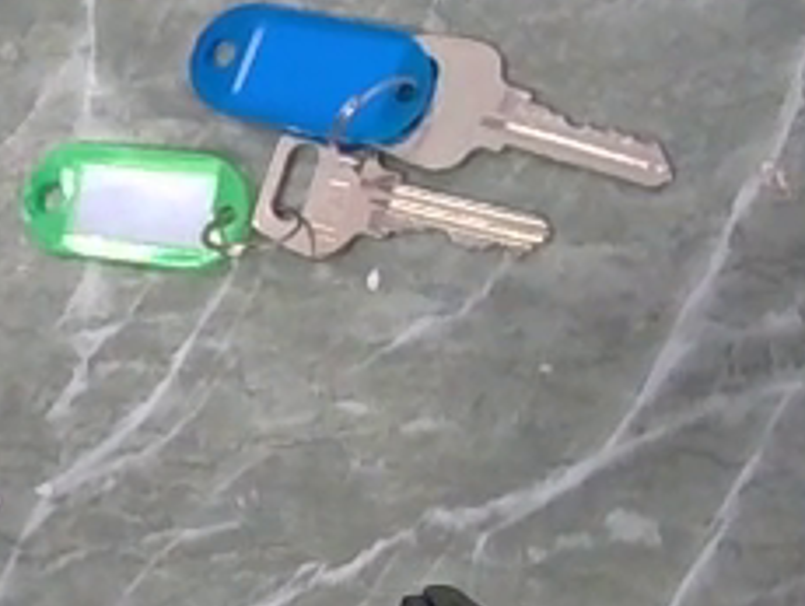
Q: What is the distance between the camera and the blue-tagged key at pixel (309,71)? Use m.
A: 0.250 m
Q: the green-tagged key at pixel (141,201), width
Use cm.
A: 2.3 cm
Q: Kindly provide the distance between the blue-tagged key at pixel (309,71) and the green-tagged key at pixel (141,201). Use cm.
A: 4.0 cm
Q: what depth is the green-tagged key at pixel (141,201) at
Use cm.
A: 26.2 cm
